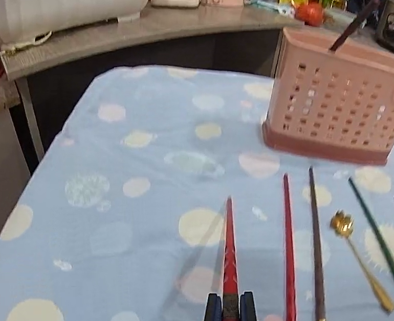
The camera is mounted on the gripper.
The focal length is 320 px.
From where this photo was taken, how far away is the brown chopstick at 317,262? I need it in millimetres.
267 millimetres

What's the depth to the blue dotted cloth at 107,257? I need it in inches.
10.5 inches

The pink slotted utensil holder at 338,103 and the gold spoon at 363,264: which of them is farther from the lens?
the pink slotted utensil holder

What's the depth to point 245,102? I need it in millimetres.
484 millimetres

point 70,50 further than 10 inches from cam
yes

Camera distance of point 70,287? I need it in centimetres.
24.0 centimetres

